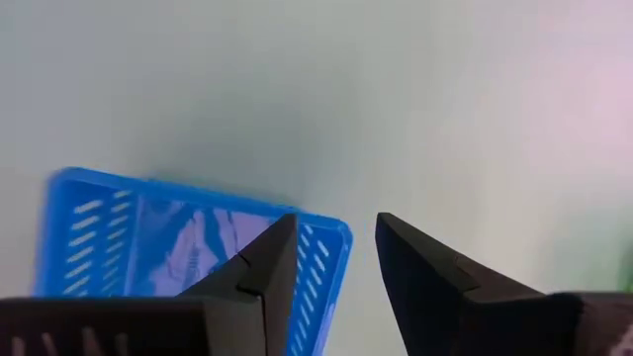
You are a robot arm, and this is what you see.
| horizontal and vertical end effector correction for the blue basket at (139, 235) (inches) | 4 left; 1 down |
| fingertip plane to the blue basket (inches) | 2 |
